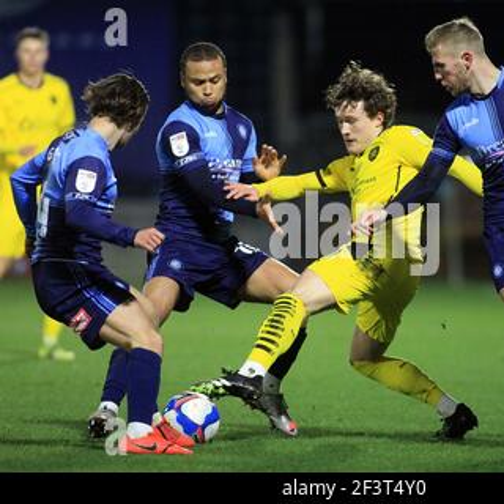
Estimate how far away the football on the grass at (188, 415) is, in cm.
1508.6
